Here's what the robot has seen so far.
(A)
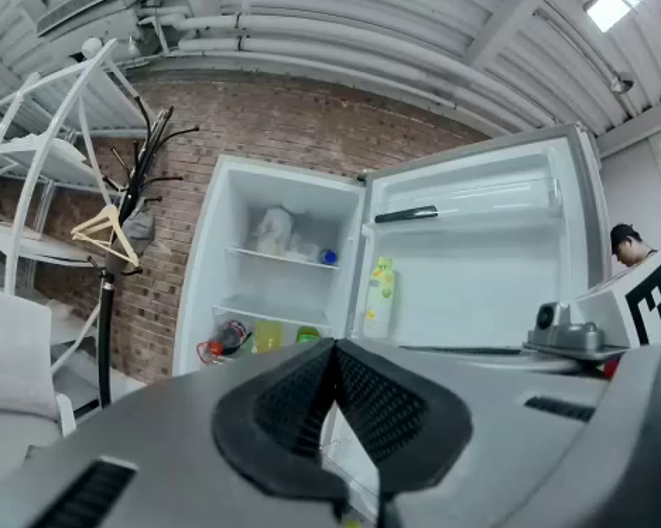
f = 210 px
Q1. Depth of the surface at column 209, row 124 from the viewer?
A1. 1141 mm

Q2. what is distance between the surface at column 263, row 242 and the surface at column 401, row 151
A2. 1113 mm

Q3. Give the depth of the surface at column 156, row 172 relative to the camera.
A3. 1083 mm

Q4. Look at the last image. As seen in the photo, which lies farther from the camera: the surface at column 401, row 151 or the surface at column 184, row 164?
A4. the surface at column 401, row 151

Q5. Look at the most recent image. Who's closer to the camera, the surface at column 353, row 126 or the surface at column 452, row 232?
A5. the surface at column 452, row 232

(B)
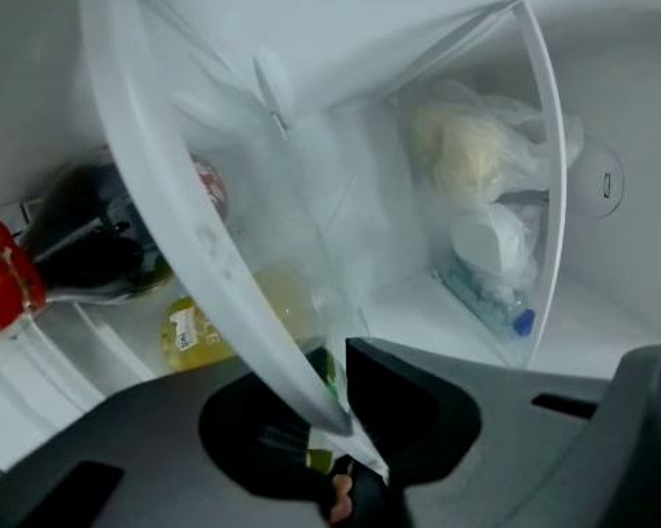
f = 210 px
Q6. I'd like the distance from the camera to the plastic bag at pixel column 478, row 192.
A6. 226 mm

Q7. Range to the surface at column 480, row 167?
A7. 207 mm

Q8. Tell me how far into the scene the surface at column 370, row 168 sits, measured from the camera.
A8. 358 mm

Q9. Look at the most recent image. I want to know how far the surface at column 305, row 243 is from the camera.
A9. 399 mm

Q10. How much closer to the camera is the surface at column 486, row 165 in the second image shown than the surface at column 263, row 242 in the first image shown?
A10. 625 mm

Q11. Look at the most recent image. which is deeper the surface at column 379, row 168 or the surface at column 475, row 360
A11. the surface at column 379, row 168

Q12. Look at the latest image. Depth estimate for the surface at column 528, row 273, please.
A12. 235 mm

